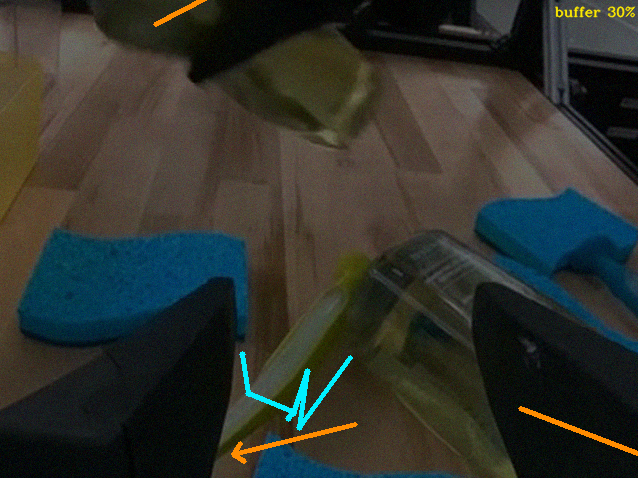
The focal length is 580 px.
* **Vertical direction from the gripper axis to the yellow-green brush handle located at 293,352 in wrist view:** down
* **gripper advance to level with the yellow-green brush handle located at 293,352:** 14.6 cm
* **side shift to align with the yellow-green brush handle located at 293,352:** 2.0 cm left
